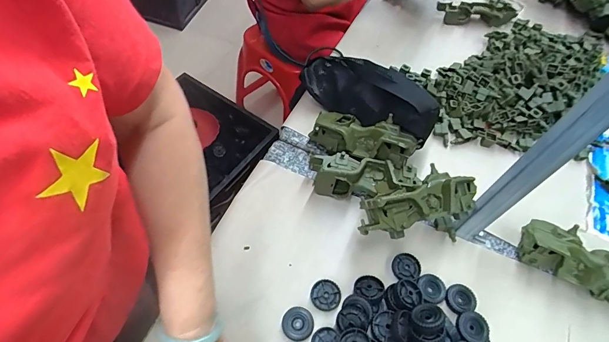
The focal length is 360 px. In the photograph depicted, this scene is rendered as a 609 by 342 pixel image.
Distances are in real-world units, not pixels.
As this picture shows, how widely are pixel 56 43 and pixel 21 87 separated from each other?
2.9 centimetres

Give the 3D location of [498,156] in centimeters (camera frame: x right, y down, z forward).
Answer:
(38.6, -3.0, 71.7)

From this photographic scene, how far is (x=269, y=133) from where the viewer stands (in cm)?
122.2

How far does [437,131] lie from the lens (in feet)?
2.345

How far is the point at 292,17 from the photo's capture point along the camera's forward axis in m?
1.042

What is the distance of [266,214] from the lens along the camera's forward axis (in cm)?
61.0

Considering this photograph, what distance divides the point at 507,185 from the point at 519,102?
350mm

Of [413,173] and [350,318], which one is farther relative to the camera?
[413,173]

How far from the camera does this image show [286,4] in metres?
1.025

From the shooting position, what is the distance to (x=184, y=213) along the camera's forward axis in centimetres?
34.1

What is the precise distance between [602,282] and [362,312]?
1.179 ft

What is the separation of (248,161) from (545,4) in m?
0.995

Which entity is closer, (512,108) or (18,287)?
(18,287)

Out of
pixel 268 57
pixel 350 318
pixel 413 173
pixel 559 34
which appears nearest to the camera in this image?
pixel 350 318

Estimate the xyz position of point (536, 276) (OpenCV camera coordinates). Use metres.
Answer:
(0.378, 0.172, 0.588)

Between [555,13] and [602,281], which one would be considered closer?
[602,281]

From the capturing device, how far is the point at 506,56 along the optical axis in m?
0.826

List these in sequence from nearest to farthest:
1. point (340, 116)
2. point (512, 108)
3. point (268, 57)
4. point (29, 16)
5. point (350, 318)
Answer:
point (29, 16) < point (350, 318) < point (340, 116) < point (512, 108) < point (268, 57)

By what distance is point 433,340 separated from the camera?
0.476 meters

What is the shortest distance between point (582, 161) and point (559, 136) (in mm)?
428

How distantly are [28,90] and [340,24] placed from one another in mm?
1036

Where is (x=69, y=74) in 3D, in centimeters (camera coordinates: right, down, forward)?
(-12.2, -5.0, 18.6)

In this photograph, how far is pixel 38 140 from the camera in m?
0.171
